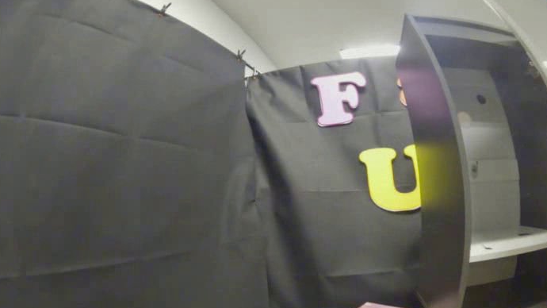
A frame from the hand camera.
which one closer to camera, the dark cabinet at 441,178 or the spot at 320,83?
The dark cabinet at 441,178.
which one closer to camera, the spot at 117,273 or the spot at 177,229?
The spot at 117,273.
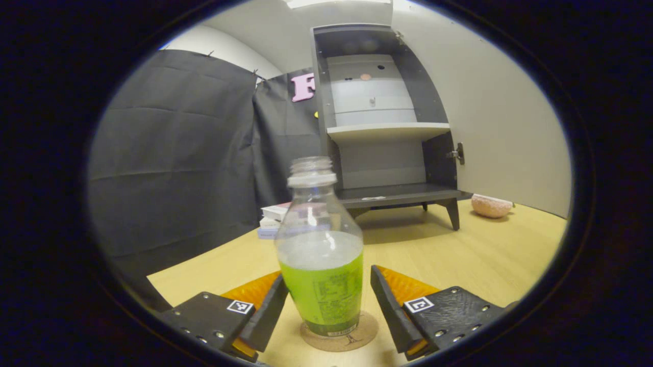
which one closer to camera, the spot at 409,257 or the cabinet at 382,118?
The spot at 409,257.
which one closer to camera, the spot at 271,177 or the bottle at 320,255?
The bottle at 320,255.
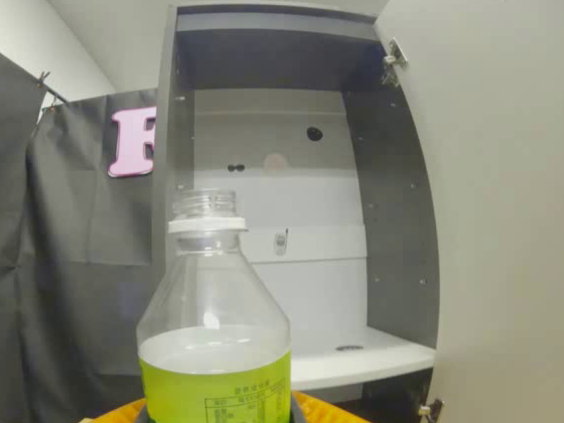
which one closer to camera, the open cabinet at 272,198 or the spot at 97,267?
The open cabinet at 272,198.
which one closer to camera, the spot at 346,325 or the spot at 471,337?
The spot at 471,337.
